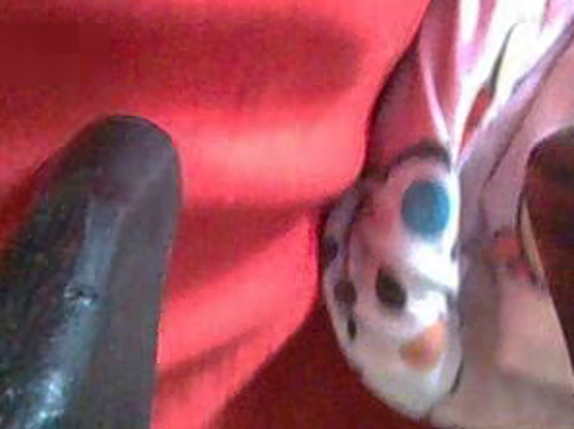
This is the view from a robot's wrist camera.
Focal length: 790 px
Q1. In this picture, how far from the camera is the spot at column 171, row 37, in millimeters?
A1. 112

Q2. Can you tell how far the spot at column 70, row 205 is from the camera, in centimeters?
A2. 7.4

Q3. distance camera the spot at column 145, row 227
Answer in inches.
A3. 3.2

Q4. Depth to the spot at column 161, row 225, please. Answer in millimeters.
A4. 88

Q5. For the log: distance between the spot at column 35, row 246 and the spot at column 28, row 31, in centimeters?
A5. 4.0

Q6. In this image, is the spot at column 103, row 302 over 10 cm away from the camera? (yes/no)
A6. no

